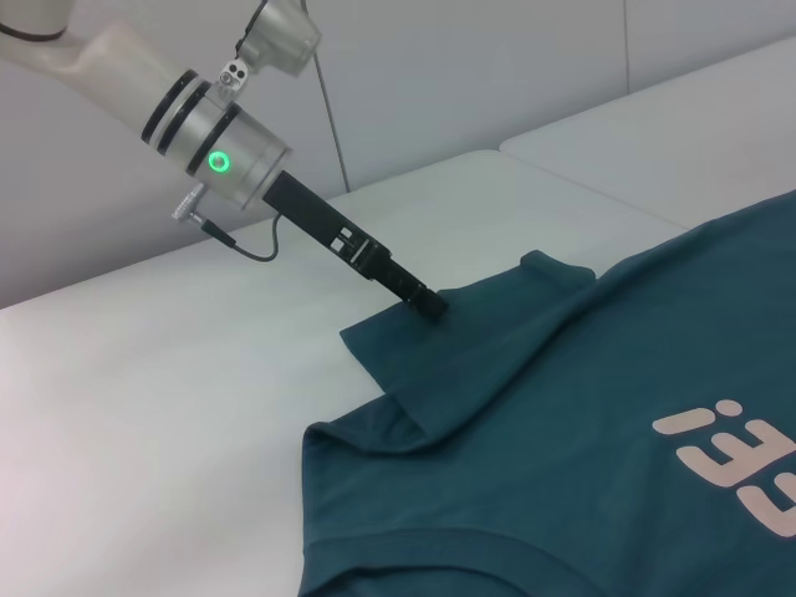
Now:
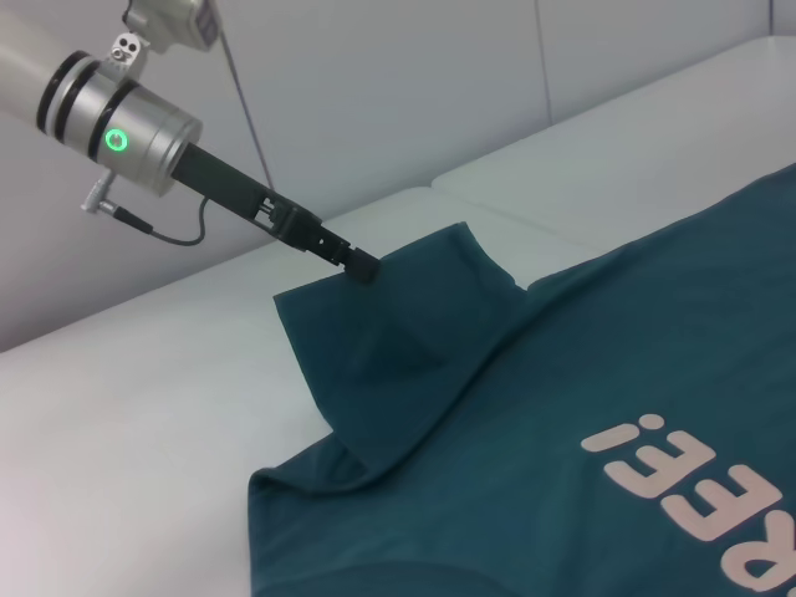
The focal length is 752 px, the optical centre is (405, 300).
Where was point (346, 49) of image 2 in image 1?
[424, 1]
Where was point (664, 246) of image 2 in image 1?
[749, 227]
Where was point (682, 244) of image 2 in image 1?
[768, 225]
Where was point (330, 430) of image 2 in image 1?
[386, 392]
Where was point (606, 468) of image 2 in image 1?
[678, 452]
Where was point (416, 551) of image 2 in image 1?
[472, 519]
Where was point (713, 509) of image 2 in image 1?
[792, 504]
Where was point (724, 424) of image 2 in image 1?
out of view
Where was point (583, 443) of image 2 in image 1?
[655, 424]
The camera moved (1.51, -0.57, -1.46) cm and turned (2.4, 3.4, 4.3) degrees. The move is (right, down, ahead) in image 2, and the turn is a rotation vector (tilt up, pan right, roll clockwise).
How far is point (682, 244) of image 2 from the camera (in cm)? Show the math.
Match in image 1: (768, 225)
Lens distortion: small
With the camera's turn undone = (768, 225) rotated by (-2.4, -3.4, -4.3) degrees = (708, 234)
Shift in x = 708 − 682 = 26 px
Pixels from centre = 708 − 405 = 303 px
Depth = (focal length × move right − pixels from centre × move ahead) / shift = (752 × 1.51 − 303 × (-1.46)) / 26 = (1135.52 − (-442.38)) / 26 = 1577.9 / 26 = 60.7 cm
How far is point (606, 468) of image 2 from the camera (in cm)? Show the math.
Match in image 1: (678, 452)
Lens distortion: small
With the camera's turn undone = (678, 452) rotated by (-2.4, -3.4, -4.3) degrees = (642, 463)
Shift in x = 642 − 606 = 36 px
Pixels from centre = 642 − 405 = 237 px
Depth = (focal length × move right − pixels from centre × move ahead) / shift = (752 × 1.51 − 237 × (-1.46)) / 36 = (1135.52 − (-346.02)) / 36 = 1481.54 / 36 = 41.2 cm
